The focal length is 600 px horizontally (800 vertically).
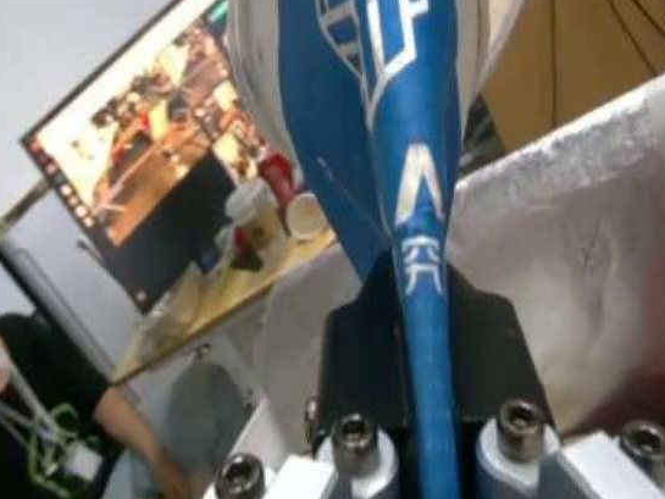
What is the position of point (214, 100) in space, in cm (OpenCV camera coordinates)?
(-27.2, -25.9, 138.4)

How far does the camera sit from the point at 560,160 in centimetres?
30.9

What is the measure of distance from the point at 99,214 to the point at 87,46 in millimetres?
2463

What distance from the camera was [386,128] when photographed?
11.5 centimetres

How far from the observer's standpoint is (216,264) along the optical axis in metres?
1.573

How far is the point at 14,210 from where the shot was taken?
105.07 inches

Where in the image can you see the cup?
(306, 217)

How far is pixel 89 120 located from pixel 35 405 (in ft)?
2.310

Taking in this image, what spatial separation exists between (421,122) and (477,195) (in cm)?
23.0

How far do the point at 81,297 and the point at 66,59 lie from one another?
42.99 inches

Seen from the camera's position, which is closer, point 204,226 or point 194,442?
point 204,226

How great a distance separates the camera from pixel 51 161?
4.006ft

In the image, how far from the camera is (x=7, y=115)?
2.863 meters

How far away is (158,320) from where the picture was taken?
1.385m

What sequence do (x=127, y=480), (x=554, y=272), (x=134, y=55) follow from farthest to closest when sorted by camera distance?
1. (x=127, y=480)
2. (x=134, y=55)
3. (x=554, y=272)

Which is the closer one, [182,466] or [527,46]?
[527,46]

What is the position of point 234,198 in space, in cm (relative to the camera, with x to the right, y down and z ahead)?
(-21.0, -8.4, 129.6)

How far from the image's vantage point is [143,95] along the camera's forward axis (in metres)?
1.313
